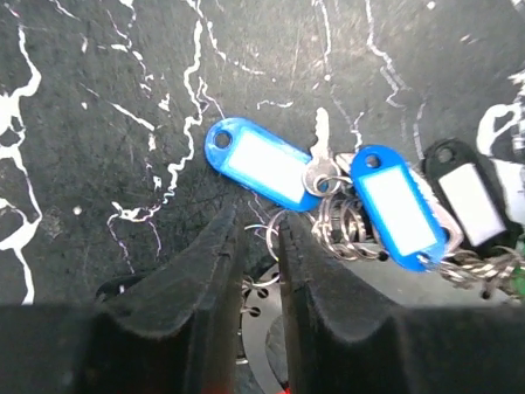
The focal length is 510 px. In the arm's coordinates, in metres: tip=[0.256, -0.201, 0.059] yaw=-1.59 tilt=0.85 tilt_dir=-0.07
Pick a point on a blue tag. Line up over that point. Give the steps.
Blue tag: at (249, 154)
Where the gripper would land: (253, 203)
Offset right in the picture ≈ -0.002 m
Offset up in the picture ≈ 0.018 m
Picture right, in the arm's axes = (cos(yaw), sin(yaw)) = (cos(-1.59), sin(-1.59)) = (-0.019, -1.000)
Picture up, in the arm's axes = (-sin(yaw), cos(yaw)) = (1.000, -0.019)
Move = offset right · picture right + offset up · picture up = -0.002 · (-0.019, -1.000) + 0.018 · (1.000, -0.019) = (0.018, 0.002) m
Goal = tip + move = (0.256, -0.201) + (0.018, 0.002) = (0.274, -0.199) m
Distance to move = √(0.018² + 0.002²) = 0.018 m
Lined up to begin with (within 0.02 m)? 0.018 < 0.02, so yes
